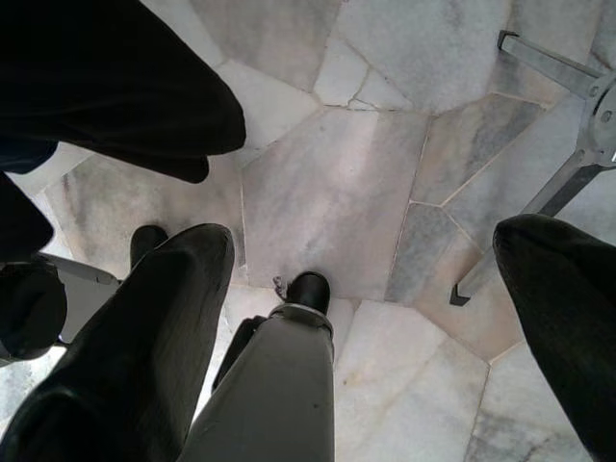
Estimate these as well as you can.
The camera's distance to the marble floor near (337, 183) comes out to twenty-five inches.
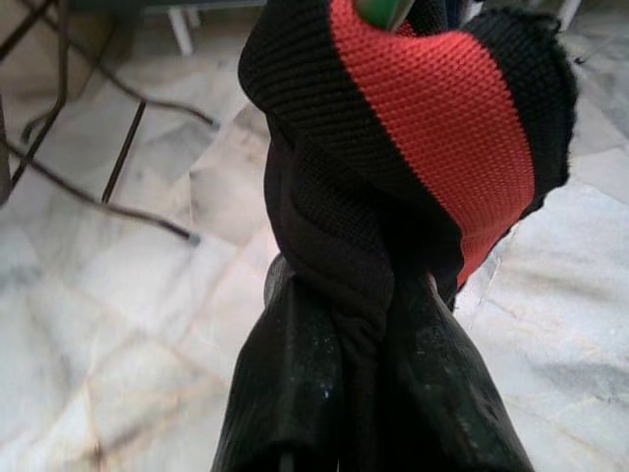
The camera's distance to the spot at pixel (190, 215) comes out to forty inches.
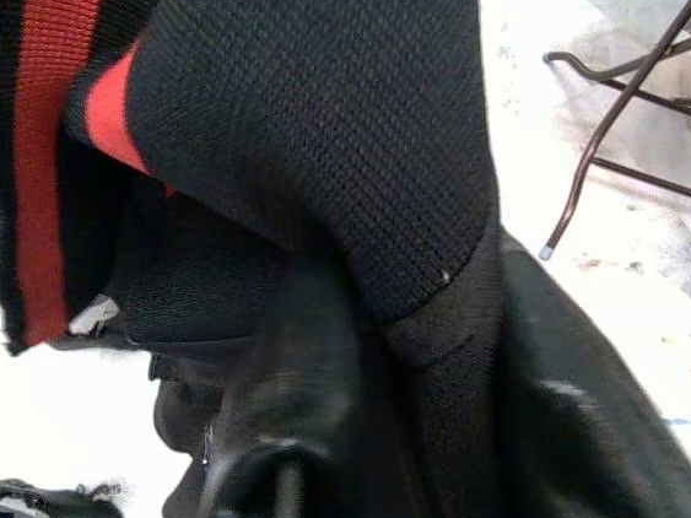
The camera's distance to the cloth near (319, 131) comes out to two inches.
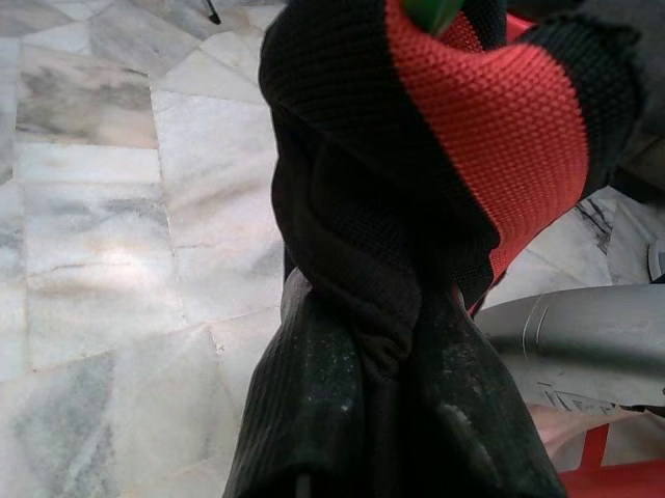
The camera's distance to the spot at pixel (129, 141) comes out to forty-one inches.
